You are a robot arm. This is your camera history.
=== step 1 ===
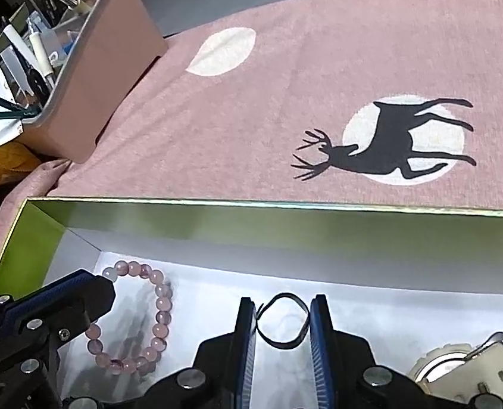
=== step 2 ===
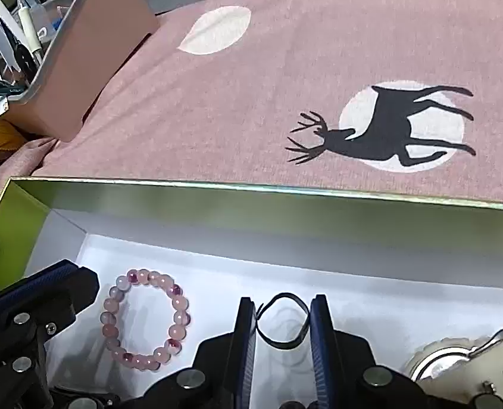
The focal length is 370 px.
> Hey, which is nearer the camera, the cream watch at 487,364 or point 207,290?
The cream watch at 487,364.
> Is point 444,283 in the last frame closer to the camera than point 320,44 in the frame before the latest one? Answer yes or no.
Yes.
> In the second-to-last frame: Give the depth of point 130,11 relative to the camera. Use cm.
32 centimeters.
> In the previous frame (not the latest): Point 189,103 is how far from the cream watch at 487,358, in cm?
27 centimeters.
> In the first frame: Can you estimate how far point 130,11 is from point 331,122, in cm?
24 centimeters.
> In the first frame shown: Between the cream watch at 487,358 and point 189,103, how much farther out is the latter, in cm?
21 centimeters.
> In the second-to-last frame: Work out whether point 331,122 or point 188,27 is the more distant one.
Point 188,27.
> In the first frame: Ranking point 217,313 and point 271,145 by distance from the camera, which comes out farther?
Point 271,145.
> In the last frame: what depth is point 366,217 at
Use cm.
11 centimeters.
